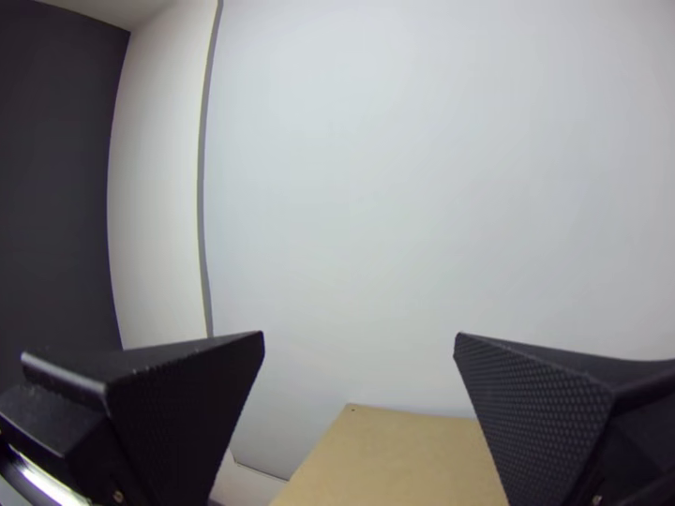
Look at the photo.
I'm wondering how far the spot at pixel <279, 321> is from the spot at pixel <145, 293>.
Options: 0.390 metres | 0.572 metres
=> 0.572 metres
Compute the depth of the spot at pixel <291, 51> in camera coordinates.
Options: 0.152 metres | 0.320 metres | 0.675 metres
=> 0.675 metres
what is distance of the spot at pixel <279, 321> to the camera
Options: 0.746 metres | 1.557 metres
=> 0.746 metres
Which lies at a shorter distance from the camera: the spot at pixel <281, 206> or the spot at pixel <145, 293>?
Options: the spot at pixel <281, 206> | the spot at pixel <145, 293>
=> the spot at pixel <281, 206>
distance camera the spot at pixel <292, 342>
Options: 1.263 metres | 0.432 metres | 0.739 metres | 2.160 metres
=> 0.739 metres
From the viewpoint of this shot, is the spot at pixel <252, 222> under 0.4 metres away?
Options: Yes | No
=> No
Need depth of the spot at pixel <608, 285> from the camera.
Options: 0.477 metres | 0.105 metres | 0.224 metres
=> 0.477 metres
